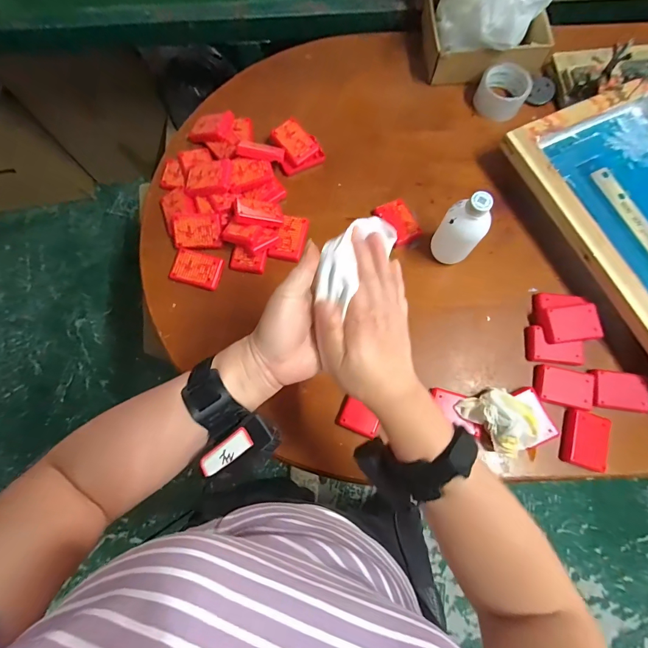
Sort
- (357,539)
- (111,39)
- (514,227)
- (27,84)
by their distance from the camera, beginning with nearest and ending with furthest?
(357,539) → (514,227) → (111,39) → (27,84)

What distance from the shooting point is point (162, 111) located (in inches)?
51.60

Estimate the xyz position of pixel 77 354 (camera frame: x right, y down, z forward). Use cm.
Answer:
(-92.3, 11.5, 133.7)

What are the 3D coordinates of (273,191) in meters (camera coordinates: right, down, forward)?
(-0.088, -0.233, 0.628)

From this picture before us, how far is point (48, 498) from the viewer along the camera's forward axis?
0.246 metres

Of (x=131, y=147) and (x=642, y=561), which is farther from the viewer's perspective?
(x=131, y=147)

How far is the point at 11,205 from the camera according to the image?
1.585m

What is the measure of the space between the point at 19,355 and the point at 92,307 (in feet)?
1.019

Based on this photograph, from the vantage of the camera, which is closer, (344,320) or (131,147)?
(344,320)

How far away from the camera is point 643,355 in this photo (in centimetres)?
54.6

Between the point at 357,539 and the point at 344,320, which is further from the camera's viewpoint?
the point at 357,539

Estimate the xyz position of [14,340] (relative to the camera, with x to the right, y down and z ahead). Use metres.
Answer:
(-1.167, 0.063, 1.348)

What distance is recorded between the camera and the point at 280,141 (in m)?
0.643

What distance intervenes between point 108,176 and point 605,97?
1694 millimetres

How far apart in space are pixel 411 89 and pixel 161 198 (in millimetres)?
529

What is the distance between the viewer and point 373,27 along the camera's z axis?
756mm

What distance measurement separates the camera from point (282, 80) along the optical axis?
719 mm

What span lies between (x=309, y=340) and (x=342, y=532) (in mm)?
189

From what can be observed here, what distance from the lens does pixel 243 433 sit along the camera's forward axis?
28.5 centimetres

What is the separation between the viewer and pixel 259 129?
2.277 feet

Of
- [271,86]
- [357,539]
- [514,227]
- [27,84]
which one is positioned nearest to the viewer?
[357,539]

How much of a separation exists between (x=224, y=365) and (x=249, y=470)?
1.016m

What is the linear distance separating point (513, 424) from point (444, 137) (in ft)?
1.696
